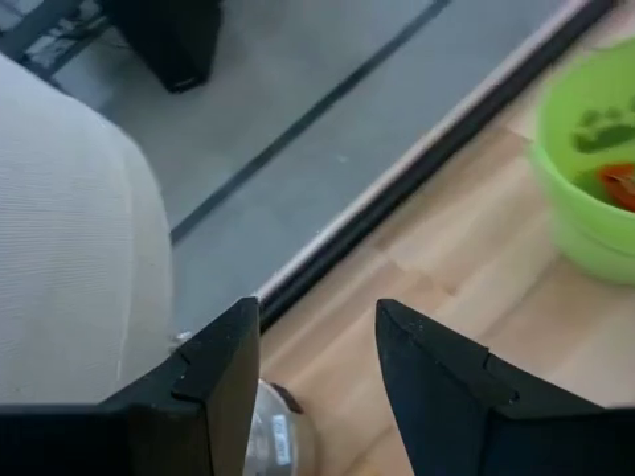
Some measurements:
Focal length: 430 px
distance from camera to the spot at 279,208: 1.60 m
the spot at 89,90 depth estimate: 2.58 m
the spot at 262,184 depth value: 1.69 m
the spot at 74,44 range from camera: 2.40 m
depth to the spot at 196,171: 1.87 m
closer one (the spot at 289,72, the spot at 107,41): The spot at 289,72
estimated 3D distance, the spot at 279,208 to the spot at 289,72: 0.77 m
